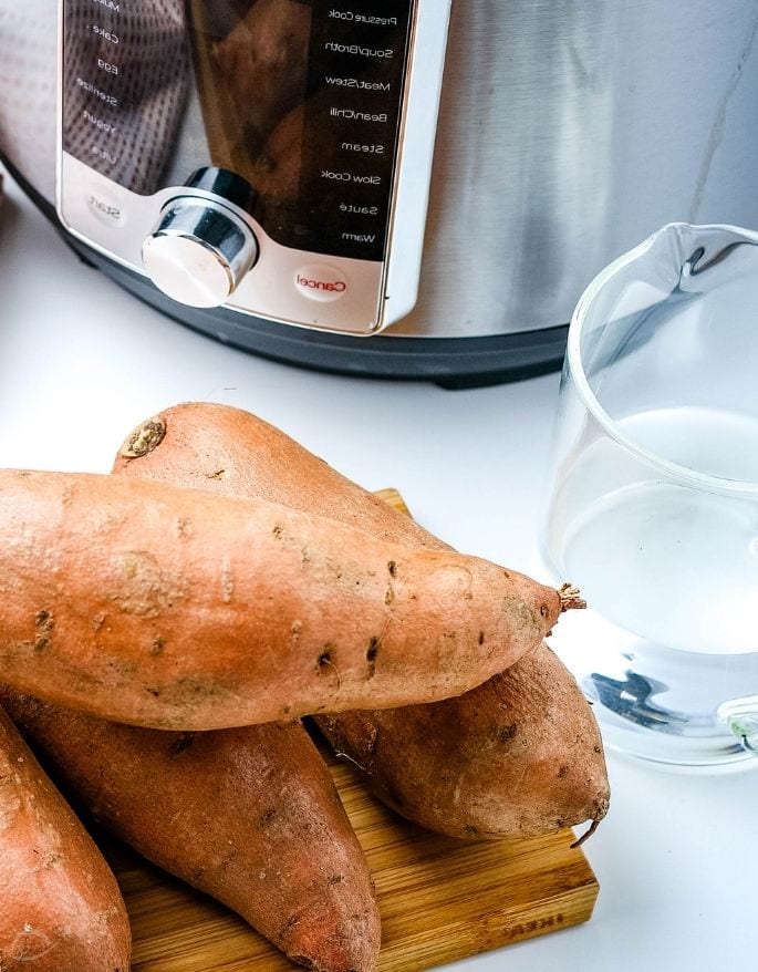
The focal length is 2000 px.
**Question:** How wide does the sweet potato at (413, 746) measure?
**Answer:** 6.9 cm

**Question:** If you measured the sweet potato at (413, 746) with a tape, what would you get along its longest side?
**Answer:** 18.1 cm

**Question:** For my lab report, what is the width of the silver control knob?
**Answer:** 4.1 cm

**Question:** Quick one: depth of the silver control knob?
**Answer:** 70.6 cm

